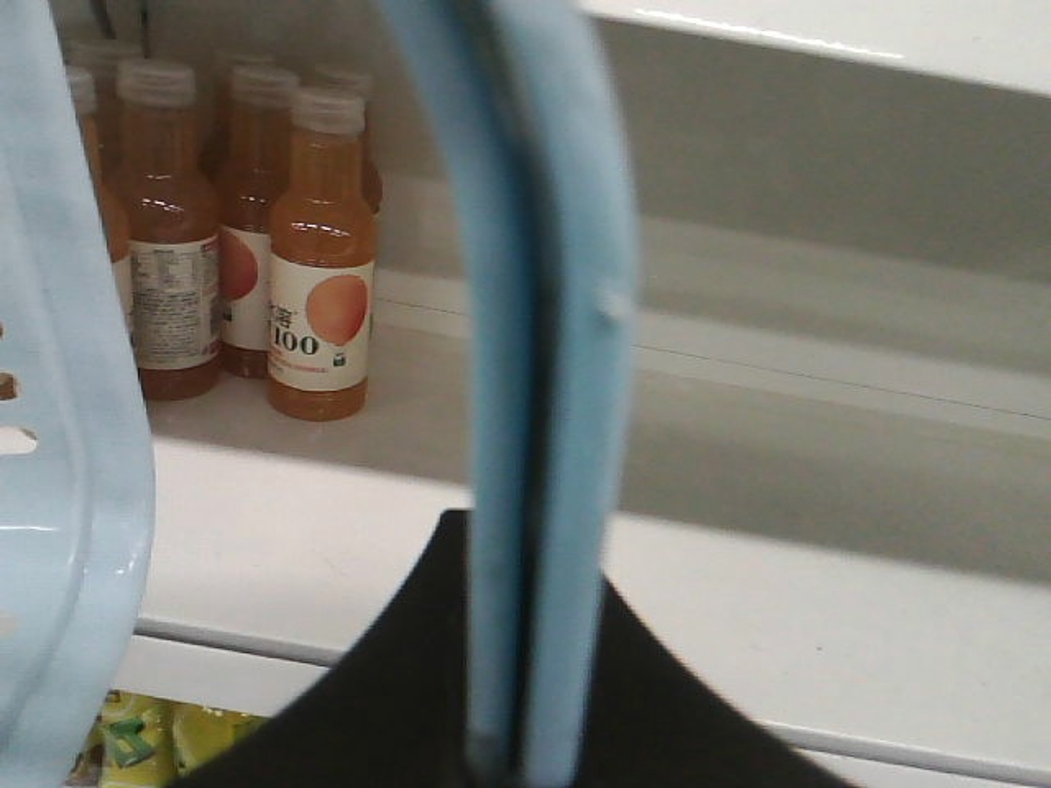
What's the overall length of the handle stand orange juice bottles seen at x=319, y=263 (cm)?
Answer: Best guess, 21.3 cm.
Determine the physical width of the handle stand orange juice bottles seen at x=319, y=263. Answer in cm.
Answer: Maybe 6.2 cm.
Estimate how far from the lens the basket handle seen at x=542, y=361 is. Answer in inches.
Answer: The basket handle seen at x=542, y=361 sits about 2.8 in away.
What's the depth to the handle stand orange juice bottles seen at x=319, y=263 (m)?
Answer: About 0.495 m.
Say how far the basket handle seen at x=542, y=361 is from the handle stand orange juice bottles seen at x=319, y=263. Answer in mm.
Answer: I'd say 445 mm.
